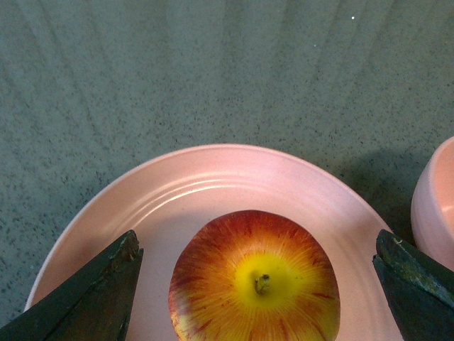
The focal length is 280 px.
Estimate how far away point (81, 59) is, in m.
0.29
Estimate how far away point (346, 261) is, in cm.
16.9
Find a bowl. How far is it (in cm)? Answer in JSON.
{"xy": [433, 202], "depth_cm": 14.5}
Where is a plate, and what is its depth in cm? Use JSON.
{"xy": [164, 199], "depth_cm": 18.4}
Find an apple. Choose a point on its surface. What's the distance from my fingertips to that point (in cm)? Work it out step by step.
Where the fingertips would meet: pixel (251, 234), depth ≈ 10.2 cm
Apple: pixel (254, 278), depth ≈ 10.4 cm
Forward = object depth − fingertip depth = 10.4 − 10.2 = 0.2 cm
Right of the fingertips ≈ 0.1 cm
Down from the fingertips ≈ 1.7 cm
Straight-line distance = √(forward² + right² + down²) = √(0.2² + 0.1² + 1.7²) = 1.7 cm
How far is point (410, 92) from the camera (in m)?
0.30
